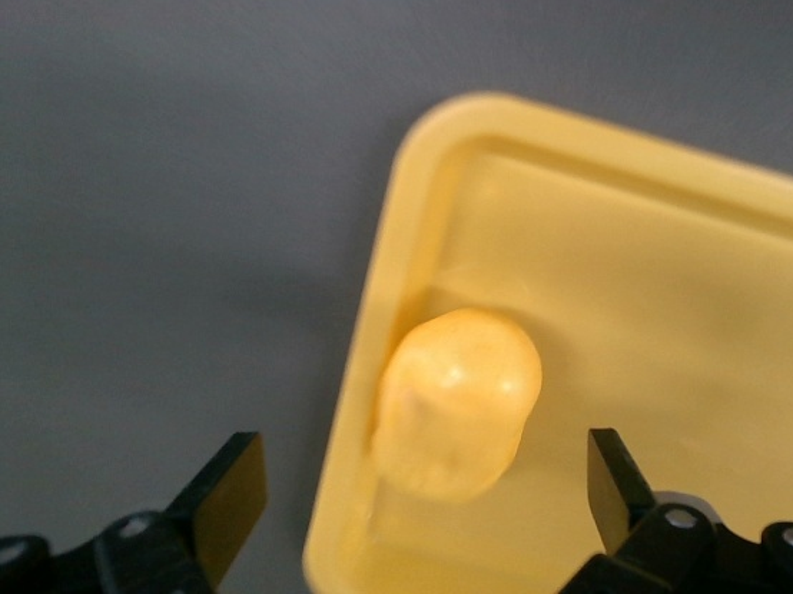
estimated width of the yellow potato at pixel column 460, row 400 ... 61 mm
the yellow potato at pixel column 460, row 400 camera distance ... 207 mm
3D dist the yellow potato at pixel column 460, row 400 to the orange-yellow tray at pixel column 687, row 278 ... 112 mm
